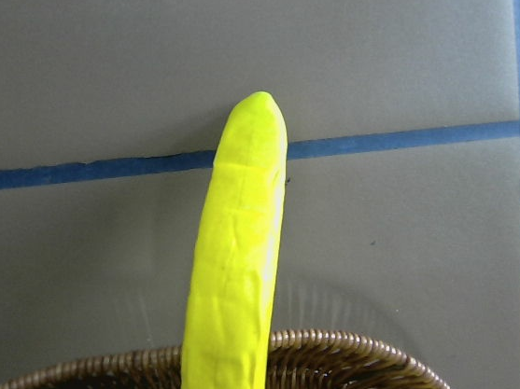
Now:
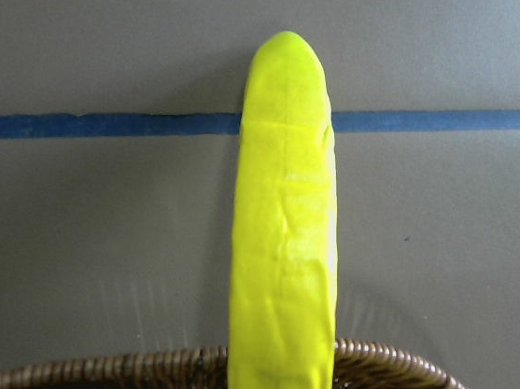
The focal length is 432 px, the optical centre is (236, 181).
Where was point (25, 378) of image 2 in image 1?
[57, 373]
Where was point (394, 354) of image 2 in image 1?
[358, 339]
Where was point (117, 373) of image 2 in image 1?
[129, 366]
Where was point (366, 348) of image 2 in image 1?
[333, 336]
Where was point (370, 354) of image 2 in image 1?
[336, 340]
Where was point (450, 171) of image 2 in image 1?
[405, 182]
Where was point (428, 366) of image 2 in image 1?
[389, 348]
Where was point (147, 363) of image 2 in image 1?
[152, 356]
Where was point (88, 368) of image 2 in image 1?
[105, 363]
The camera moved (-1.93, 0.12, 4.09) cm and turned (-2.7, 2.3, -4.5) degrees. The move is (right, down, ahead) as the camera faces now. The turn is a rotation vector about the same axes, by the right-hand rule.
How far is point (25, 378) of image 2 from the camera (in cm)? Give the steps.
Same point in image 1: (57, 373)
Lens distortion: small
With the camera's turn undone = (57, 373) rotated by (2.7, -2.3, 4.5) degrees = (26, 337)
Parallax in y = 337 - 378 = -41 px
Pixels from centre = 337 - 181 = 156 px
Depth = (focal length · move down - pixels from centre · move ahead) / parallax = (432 · 0.12 - 156 · 4.09) / (-41) = (51.84 - 638.04) / (-41) = -586.2 / (-41) = 14.3 cm
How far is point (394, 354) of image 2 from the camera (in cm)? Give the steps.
Same point in image 1: (358, 339)
Lens distortion: small
With the camera's turn undone = (358, 339) rotated by (2.7, -2.3, 4.5) degrees = (326, 323)
Parallax in x = 326 - 394 = -68 px
Pixels from centre = 326 - 236 = 90 px
Depth = (focal length · move right - pixels from centre · move ahead) / parallax = (432 · (-1.93) - 90 · 4.09) / (-68) = (-833.76 - 368.1) / (-68) = -1201.86 / (-68) = 17.7 cm
